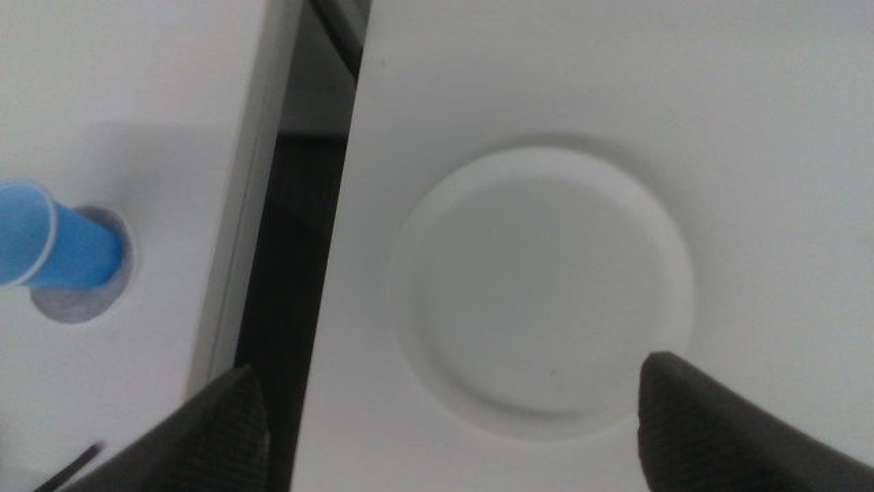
[request] How far is the blue cup at pixel 56,246 laterally from where the fingertips are? Give it in cm. Leave out the unit. Count left as positive.
[reply] 23.8
[request] From this vantage point, how far off is the blue cup at pixel 56,246? Give it in cm. Leave out the unit.
[reply] 38.3
